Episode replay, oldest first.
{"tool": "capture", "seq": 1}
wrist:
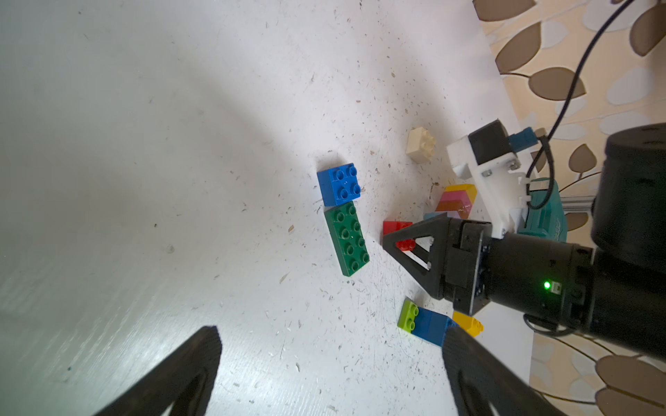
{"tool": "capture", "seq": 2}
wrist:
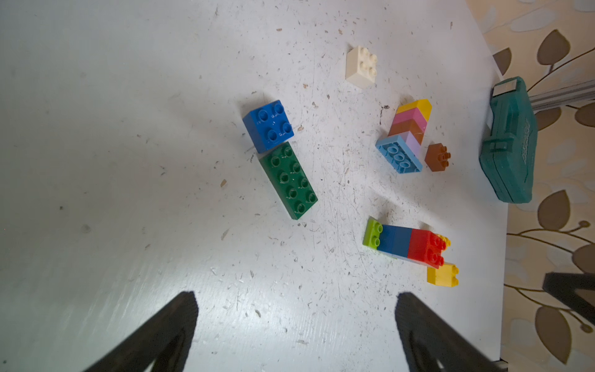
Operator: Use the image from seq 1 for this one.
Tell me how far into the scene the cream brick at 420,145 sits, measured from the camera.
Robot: around 0.292m
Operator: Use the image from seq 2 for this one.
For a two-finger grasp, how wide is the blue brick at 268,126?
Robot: around 0.035m
